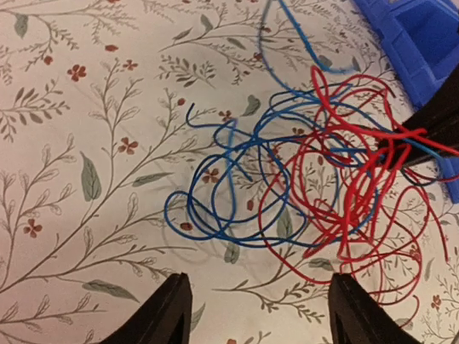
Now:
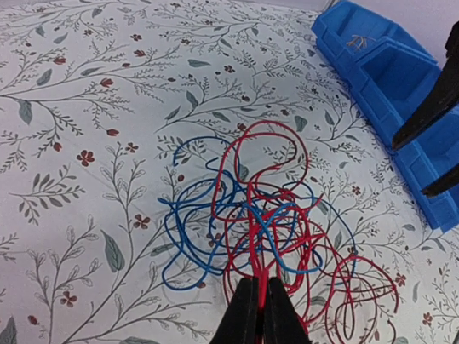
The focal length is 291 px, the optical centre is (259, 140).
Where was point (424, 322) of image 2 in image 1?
[432, 305]
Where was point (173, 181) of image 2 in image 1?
[171, 105]
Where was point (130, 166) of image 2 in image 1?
[125, 84]
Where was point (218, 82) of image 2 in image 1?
[238, 9]
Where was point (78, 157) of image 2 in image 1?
[69, 71]
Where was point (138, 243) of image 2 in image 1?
[120, 170]
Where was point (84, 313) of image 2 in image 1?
[48, 246]
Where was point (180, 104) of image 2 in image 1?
[192, 26]
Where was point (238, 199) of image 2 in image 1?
[244, 133]
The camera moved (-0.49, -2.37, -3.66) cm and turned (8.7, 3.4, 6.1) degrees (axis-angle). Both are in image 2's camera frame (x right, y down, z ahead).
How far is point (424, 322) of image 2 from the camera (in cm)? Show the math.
Same point in image 1: (432, 305)
Lens distortion: too large to triangulate
Estimated depth ≈ 24.7 cm
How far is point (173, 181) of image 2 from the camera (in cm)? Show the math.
Same point in image 1: (171, 105)
Lens distortion: small
Without the rotation = (171, 105) rotated by (-8.7, -3.4, -6.1) degrees = (151, 160)
Shift in x = 151 − 173 = -22 px
Pixels from centre = 151 − 259 = -108 px
Depth = (focal length × move right − pixels from centre × move ahead) ÷ shift = (291 × (-0.49) − (-108) × (-3.66)) ÷ (-22) = (-142.59 − 395.28) ÷ (-22) = -537.87 ÷ (-22) = 24.4 cm
